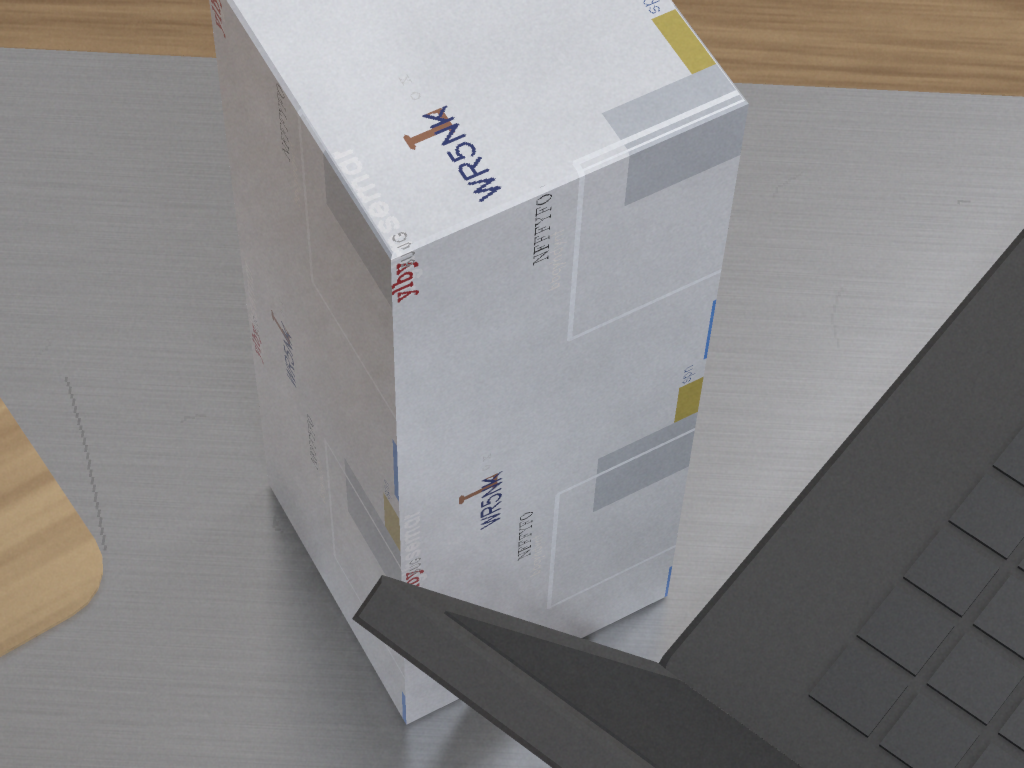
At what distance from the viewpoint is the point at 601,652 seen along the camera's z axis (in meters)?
0.496

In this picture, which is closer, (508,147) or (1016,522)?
(508,147)

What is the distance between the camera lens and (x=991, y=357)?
0.609 m

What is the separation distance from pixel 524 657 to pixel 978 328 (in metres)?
0.256

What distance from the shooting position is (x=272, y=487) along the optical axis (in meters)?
0.597

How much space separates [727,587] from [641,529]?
0.124ft

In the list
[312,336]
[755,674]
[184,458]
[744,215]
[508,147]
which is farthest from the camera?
[744,215]

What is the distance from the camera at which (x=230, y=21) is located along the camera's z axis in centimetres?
44.1

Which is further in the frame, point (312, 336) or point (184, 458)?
point (184, 458)

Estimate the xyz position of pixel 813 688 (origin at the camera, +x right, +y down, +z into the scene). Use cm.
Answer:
(6.7, 6.8, 56.2)

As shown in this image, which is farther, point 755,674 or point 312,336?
point 755,674

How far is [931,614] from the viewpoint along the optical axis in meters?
0.571

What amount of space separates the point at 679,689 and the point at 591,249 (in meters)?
0.125

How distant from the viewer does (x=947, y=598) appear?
0.574 metres

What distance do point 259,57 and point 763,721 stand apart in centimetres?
20.6

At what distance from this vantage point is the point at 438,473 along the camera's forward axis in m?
0.478

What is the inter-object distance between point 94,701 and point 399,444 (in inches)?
5.71

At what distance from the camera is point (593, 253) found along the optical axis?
0.441 m

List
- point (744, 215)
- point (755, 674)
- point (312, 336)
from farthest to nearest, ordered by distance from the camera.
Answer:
point (744, 215)
point (755, 674)
point (312, 336)

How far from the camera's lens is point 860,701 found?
0.560 meters

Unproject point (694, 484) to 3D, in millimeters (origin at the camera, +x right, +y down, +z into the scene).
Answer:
(44, 24, 603)

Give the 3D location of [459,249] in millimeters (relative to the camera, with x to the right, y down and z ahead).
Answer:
(-9, -22, 418)

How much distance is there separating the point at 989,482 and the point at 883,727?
0.226ft
